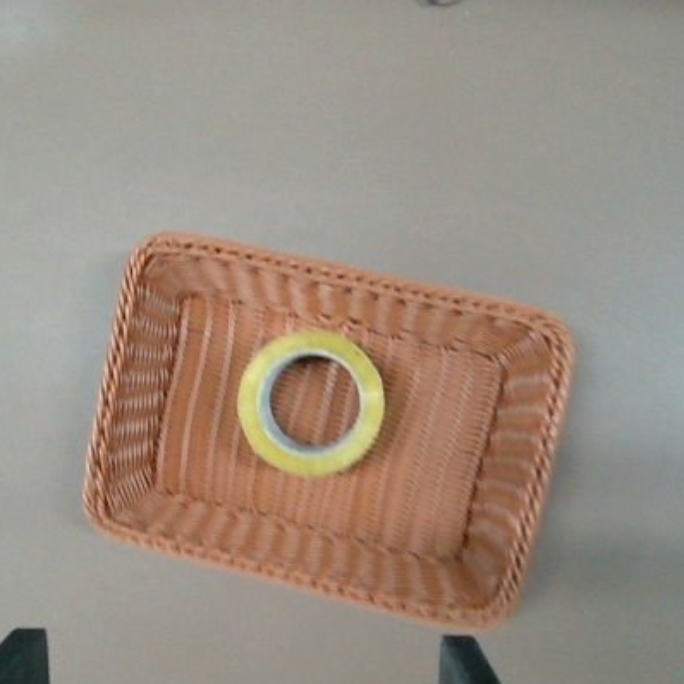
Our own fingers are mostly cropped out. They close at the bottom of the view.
In the wrist camera image, what side-to-side and up-down translation aligns the tool tip with the basket at 140,399? Answer in cm. Return JSON. Positive means right and down.

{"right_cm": -11, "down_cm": -4}

Is the closest approach of the TCP's axis to the tape at 253,409 within 2 cm? Return JSON.

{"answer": false}

How much approach distance remains between the fingertips and the basket at 140,399? Answer in cm. Return JSON.

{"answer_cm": 39}

Estimate the distance between the camera and the tape at 253,409. Answer in cm. Return JSON.

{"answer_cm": 55}

